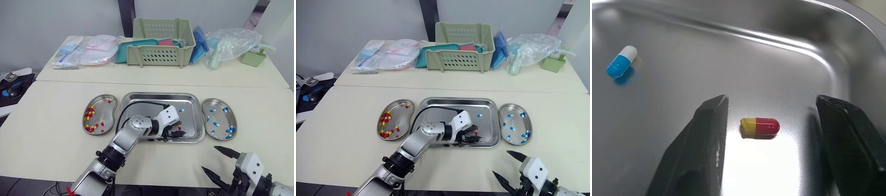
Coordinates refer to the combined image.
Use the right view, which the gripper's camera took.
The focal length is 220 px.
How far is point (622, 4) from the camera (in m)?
0.137
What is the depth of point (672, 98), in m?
0.106
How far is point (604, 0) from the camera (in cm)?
13.6
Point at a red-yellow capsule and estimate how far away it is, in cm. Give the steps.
Location: (759, 126)
Edge pixels: (741, 126), (779, 126)
Size in pixels = 779 - 741 = 38 px
Actual size: about 1.7 cm
Depth = focal length * actual size / size in pixels = 220 * 1.7 / 38 = 9.8 cm
